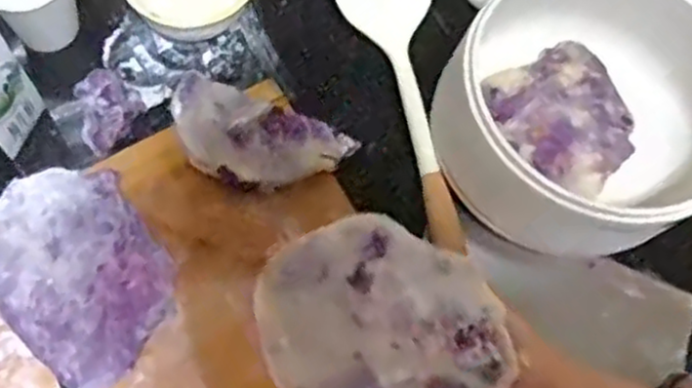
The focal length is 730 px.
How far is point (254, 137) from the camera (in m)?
0.567
